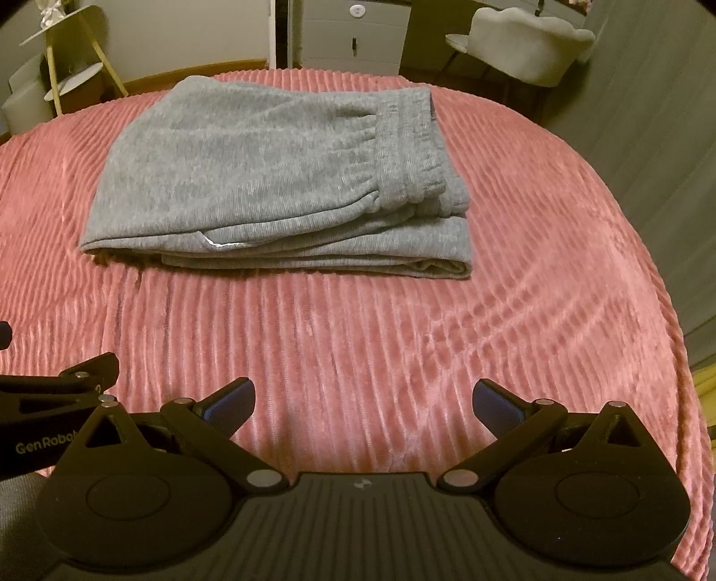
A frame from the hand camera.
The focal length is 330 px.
Input: Is a pale upholstered chair visible? Return JSON.
Output: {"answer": true}
Input: Give a pixel on the white drawer cabinet, and its distance along the optical axis in centimetres. Return JSON.
Output: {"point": [353, 35], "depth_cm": 97.7}
Input: How far away does the surface at (285, 351) sit from the point where this was shot (centimetres)? Return JSON.
Output: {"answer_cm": 23.2}
